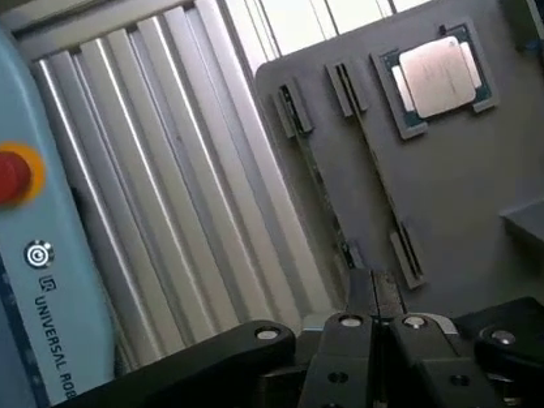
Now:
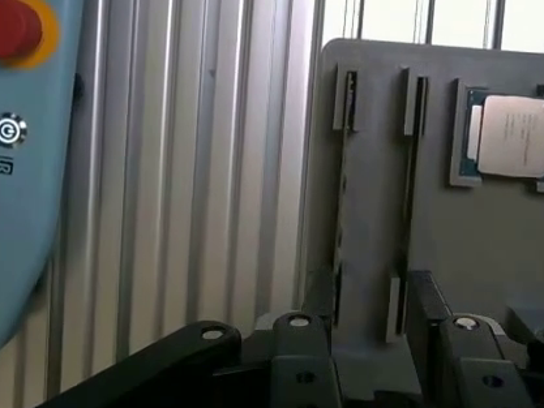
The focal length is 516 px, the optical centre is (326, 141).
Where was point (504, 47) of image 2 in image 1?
[399, 9]
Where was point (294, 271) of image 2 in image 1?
[315, 266]
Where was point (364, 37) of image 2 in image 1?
[284, 53]
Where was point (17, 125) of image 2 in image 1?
[43, 248]
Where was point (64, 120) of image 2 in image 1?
[77, 227]
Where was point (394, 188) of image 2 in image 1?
[362, 162]
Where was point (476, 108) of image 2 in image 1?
[396, 69]
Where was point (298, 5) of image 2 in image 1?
[220, 53]
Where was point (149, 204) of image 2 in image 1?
[175, 264]
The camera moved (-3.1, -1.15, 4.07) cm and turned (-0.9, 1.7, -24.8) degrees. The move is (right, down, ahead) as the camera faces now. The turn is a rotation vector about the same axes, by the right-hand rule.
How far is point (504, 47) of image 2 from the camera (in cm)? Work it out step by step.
Match in image 1: (399, 9)
Lens distortion: small
Corrected for the turn = (399, 9) rotated by (0.9, -1.7, 24.8) degrees = (434, 41)
Disparity in x = 434 - 504 = -70 px
Pixels from centre = 434 - 326 = 108 px
Depth = (focal length · move right - pixels from centre · move ahead) / disparity = (516 · (-3.1) - 108 · 4.07) / (-70) = (-1599.6 - 439.56) / (-70) = -2039.16 / (-70) = 29.1 cm
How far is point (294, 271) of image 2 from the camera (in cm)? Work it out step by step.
Match in image 1: (315, 266)
Lens distortion: small
Corrected for the turn = (315, 266) rotated by (0.9, -1.7, 24.8) degrees = (251, 239)
Disparity in x = 251 - 294 = -43 px
Pixels from centre = 251 - 326 = -75 px
Depth = (focal length · move right - pixels from centre · move ahead) / disparity = (516 · (-3.1) - (-75) · 4.07) / (-43) = (-1599.6 - (-305.25)) / (-43) = -1294.35 / (-43) = 30.1 cm
